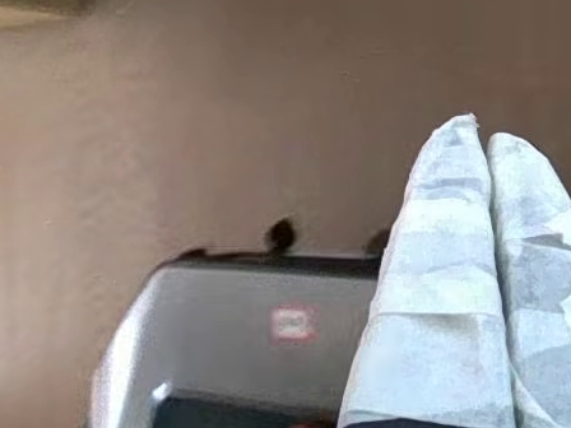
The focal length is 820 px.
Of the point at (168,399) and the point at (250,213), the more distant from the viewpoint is the point at (250,213).
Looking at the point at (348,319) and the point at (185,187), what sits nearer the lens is the point at (348,319).
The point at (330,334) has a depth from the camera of 550 mm.
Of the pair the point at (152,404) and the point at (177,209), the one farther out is the point at (177,209).
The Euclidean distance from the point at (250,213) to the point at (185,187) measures 93 mm.
